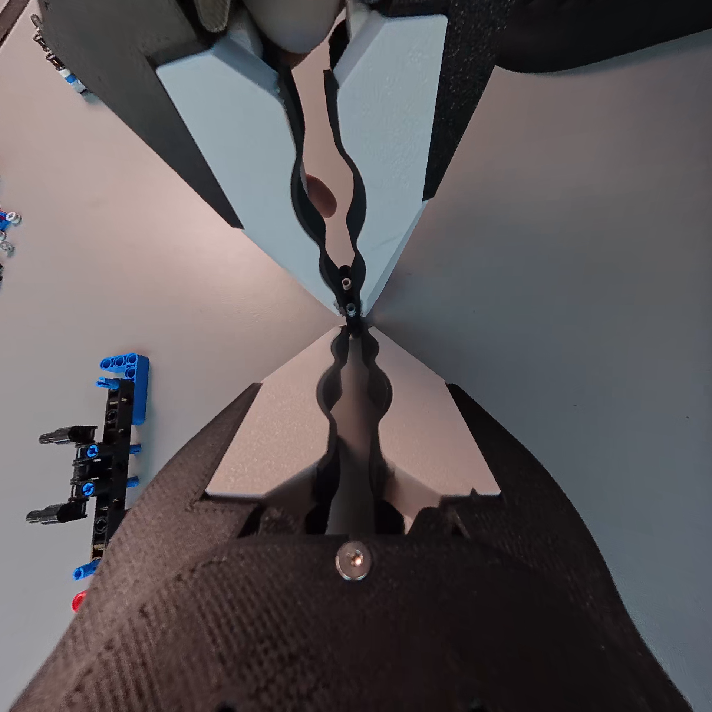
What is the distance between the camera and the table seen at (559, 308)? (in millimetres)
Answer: Approx. 144 mm.
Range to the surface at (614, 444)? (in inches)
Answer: Approx. 4.9 in.
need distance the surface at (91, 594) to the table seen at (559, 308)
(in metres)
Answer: Approx. 0.181 m.
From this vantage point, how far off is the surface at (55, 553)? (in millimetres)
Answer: Approx. 150 mm.
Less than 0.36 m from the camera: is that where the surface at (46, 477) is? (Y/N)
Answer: Y.
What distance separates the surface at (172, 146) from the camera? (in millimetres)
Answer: Approx. 76 mm.
